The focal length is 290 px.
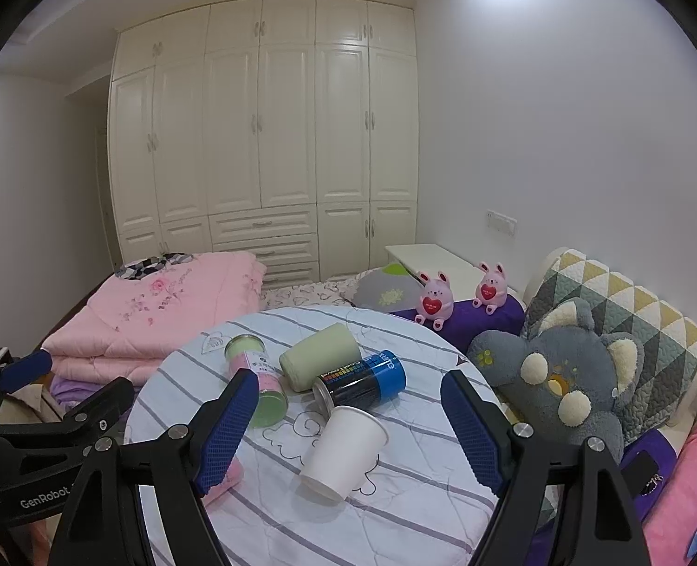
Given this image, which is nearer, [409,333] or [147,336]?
[409,333]

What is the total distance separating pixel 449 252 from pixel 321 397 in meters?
1.65

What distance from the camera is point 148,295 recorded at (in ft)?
3.34

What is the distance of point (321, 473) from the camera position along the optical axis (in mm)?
218

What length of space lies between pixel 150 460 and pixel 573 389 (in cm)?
80.0

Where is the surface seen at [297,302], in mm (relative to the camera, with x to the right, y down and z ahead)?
(-277, 106, 1552)

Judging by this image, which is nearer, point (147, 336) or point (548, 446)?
point (548, 446)

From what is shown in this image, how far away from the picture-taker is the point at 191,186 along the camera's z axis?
1.70 metres

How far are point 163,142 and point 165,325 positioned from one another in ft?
4.87

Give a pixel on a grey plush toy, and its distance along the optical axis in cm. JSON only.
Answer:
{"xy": [567, 380], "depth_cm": 54.3}

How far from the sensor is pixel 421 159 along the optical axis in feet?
6.53

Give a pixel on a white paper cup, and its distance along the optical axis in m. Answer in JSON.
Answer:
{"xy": [347, 450], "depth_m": 0.239}

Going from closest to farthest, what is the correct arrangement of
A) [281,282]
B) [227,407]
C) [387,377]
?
[227,407] < [387,377] < [281,282]

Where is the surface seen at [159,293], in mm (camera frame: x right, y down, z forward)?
(-816, 34, 1040)

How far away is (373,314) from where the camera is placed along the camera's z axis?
1.917ft

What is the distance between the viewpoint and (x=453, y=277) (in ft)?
4.64

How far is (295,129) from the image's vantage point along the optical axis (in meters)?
1.75

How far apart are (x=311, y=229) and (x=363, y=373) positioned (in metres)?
1.81

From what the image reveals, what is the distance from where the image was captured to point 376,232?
2188 mm
